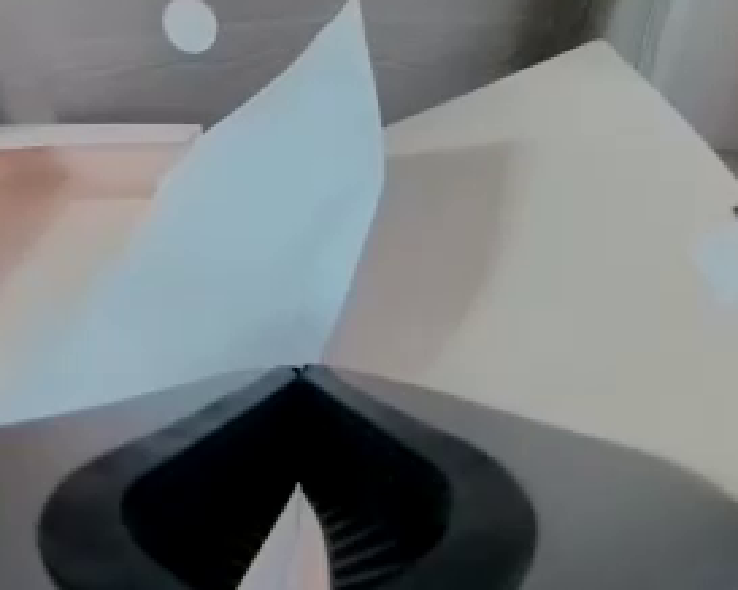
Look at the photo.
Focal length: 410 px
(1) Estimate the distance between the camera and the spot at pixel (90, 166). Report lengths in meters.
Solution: Along the camera's viewing axis, the spot at pixel (90, 166) is 0.267 m out.
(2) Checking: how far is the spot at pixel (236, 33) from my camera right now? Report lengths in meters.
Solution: The distance between the lens and the spot at pixel (236, 33) is 0.273 m.
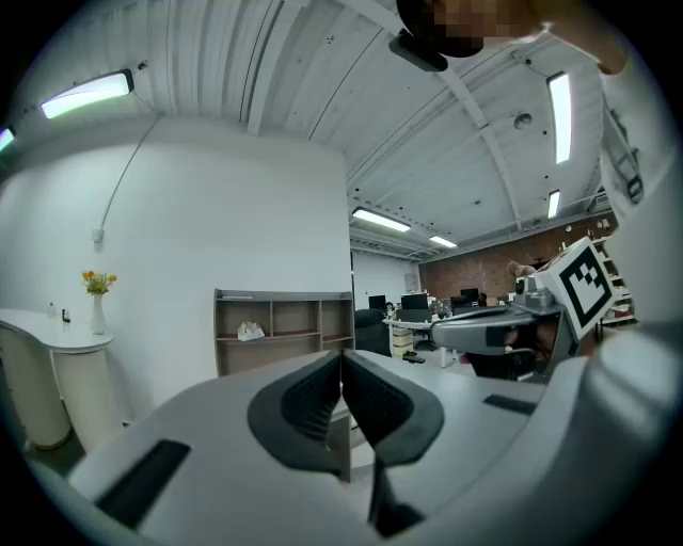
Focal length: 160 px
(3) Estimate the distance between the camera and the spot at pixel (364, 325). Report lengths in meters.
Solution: Along the camera's viewing axis, the spot at pixel (364, 325) is 1.594 m out.
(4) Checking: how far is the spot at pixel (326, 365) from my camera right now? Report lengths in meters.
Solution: The distance between the lens and the spot at pixel (326, 365) is 0.088 m.
